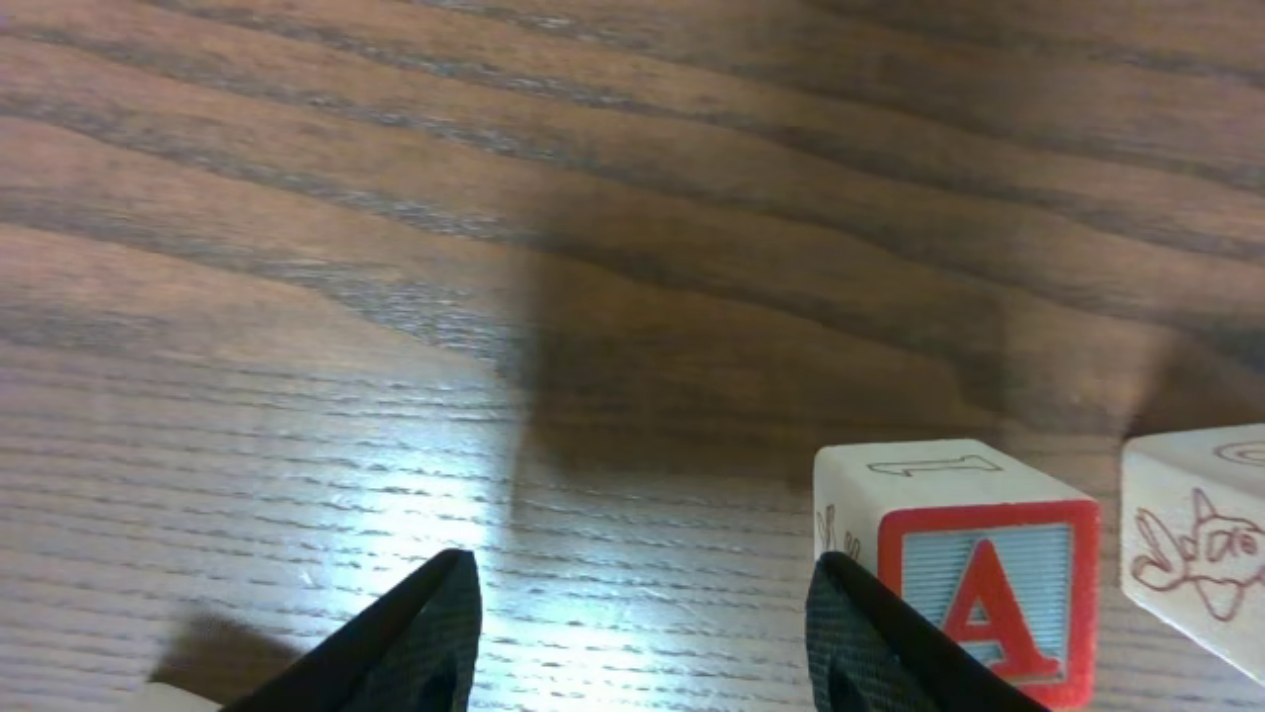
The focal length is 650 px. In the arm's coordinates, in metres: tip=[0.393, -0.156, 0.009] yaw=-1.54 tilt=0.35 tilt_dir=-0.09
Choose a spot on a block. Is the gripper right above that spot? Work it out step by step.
Block: pixel (993, 586)
Spot straight below the gripper: (626, 536)
Offset right in the picture ≈ 0.048 m
Offset up in the picture ≈ 0.005 m (measured in the arm's xy plane; from this camera angle, the point appears below the landing spot)
Picture right, in the arm's axes = (cos(yaw), sin(yaw)) = (cos(-1.54), sin(-1.54)) = (0.031, -1.000)
Picture up, in the arm's axes = (-sin(yaw), cos(yaw)) = (1.000, 0.031)
Move = offset right × picture right + offset up × picture up = 0.048 × (0.031, -1.000) + 0.005 × (1.000, 0.031) = (0.006, -0.048) m
Goal = tip + move = (0.393, -0.156) + (0.006, -0.048) = (0.399, -0.204) m
Length of the move = √(0.006² + (-0.048)²) = 0.048 m
Lined up (within 0.02 m)? 0.048 ≥ 0.02, so no
